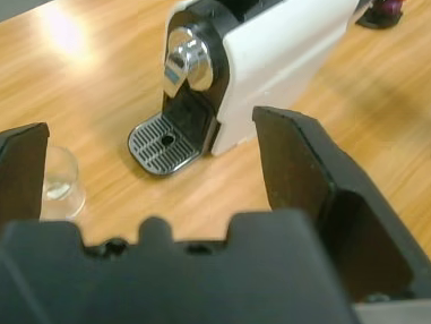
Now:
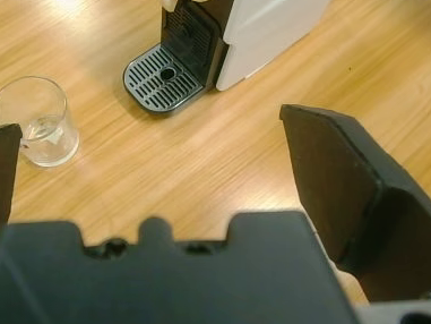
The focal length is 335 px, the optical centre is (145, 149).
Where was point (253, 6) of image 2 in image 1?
[242, 94]
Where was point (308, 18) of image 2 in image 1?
[292, 95]
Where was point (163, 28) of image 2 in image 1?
[164, 102]
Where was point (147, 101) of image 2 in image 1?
[149, 164]
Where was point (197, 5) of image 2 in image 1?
[195, 91]
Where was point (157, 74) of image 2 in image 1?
[158, 139]
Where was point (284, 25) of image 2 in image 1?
[270, 103]
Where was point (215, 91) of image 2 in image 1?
[210, 156]
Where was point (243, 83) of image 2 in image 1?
[235, 149]
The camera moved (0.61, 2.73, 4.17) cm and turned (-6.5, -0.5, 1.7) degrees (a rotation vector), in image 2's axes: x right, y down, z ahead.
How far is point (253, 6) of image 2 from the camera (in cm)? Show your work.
Match in image 1: (242, 94)
Lens distortion: small
Without the rotation = (242, 94) rotated by (6.5, 0.5, -1.7) degrees = (245, 51)
Shift in y = 51 - 6 = 45 px
Pixels from centre = 51 - 149 = -98 px
Depth = (focal length × move down - pixels from centre × move ahead) / shift = (335 × 2.73 - (-98) × 4.17) / 45 = (914.55 - (-408.66)) / 45 = 1323.21 / 45 = 29.4 cm
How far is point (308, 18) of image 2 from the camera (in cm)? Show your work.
Match in image 1: (292, 95)
Lens distortion: small
Without the rotation = (292, 95) rotated by (6.5, 0.5, -1.7) degrees = (297, 50)
Shift in y = 50 - 18 = 32 px
Pixels from centre = 50 - 149 = -99 px
Depth = (focal length × move down - pixels from centre × move ahead) / shift = (335 × 2.73 - (-99) × 4.17) / 32 = (914.55 - (-412.83)) / 32 = 1327.38 / 32 = 41.5 cm
